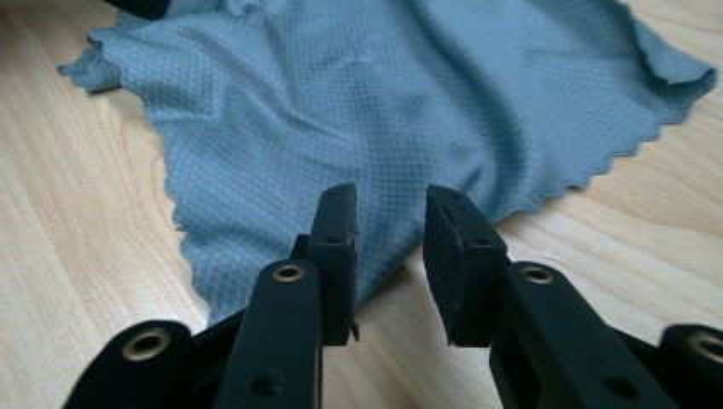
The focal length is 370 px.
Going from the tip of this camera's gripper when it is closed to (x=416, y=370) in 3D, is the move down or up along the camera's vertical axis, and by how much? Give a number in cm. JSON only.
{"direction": "down", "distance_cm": 4.1}

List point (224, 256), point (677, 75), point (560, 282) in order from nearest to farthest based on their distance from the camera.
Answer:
point (560, 282) < point (224, 256) < point (677, 75)

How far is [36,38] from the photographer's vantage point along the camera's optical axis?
0.19 m

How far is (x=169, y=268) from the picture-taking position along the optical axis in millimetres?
125

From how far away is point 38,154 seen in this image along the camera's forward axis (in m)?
0.15

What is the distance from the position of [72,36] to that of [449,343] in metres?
0.23

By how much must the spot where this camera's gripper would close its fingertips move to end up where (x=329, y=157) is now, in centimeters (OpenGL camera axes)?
(-2.0, 2.3, -2.1)

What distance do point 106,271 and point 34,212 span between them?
4.4cm

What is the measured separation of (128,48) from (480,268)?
0.17 m

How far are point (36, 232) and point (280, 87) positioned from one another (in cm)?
10.6

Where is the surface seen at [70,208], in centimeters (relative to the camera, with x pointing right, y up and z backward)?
(-10.9, -0.2, -13.9)

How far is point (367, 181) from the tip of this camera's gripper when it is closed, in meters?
0.02

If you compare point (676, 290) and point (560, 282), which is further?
point (676, 290)

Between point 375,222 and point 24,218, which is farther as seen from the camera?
point 24,218

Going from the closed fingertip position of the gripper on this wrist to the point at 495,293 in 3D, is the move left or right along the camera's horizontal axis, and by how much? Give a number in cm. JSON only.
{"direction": "right", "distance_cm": 1.8}

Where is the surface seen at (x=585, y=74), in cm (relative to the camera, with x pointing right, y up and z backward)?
(9.5, 5.5, -15.6)

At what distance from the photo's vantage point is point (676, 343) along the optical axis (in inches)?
2.20

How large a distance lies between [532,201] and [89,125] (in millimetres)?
183

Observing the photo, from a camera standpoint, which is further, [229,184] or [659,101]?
[659,101]

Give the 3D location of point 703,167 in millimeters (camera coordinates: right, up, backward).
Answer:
(124, 13, -133)

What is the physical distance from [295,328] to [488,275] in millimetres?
39

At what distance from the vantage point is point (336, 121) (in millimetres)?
150

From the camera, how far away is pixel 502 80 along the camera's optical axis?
0.480 feet

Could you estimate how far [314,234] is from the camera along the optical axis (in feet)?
0.25

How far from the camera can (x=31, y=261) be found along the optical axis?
0.422 ft

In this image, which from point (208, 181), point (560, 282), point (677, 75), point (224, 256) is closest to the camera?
point (560, 282)

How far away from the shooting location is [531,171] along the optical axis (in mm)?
129
